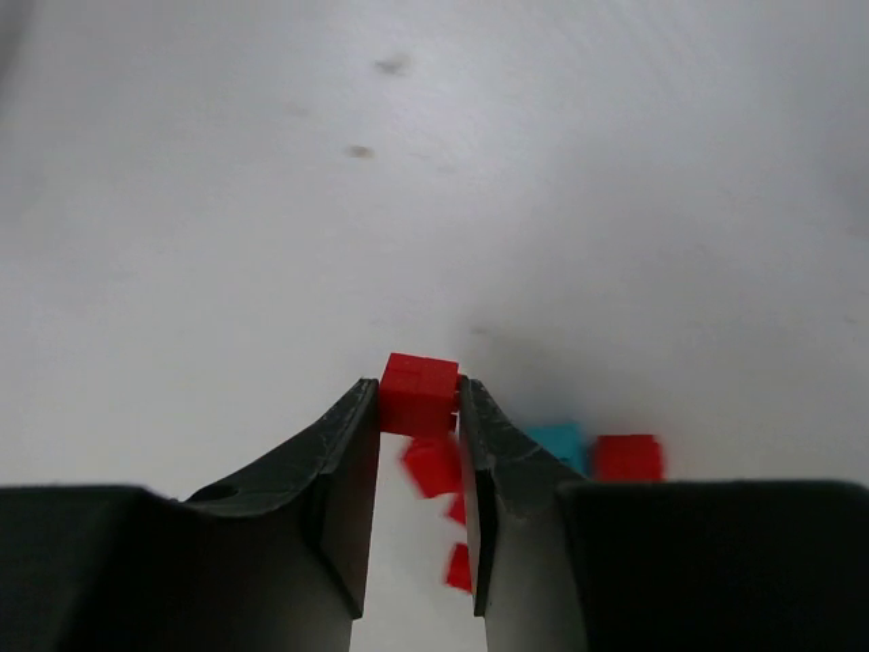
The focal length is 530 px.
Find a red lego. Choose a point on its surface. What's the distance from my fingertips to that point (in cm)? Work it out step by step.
Where the fingertips would meet: at (417, 391), depth ≈ 14.9 cm
Red lego: at (629, 458), depth ≈ 16.6 cm
Forward = object depth - fingertip depth = 16.6 - 14.9 = 1.7 cm
Right of the fingertips ≈ 6.6 cm
Down from the fingertips ≈ 2.3 cm
Distance = √(forward² + right² + down²) = √(1.7² + 6.6² + 2.3²) = 7.2 cm
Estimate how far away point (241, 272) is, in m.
0.199
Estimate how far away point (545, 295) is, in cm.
16.8
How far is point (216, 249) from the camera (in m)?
0.198
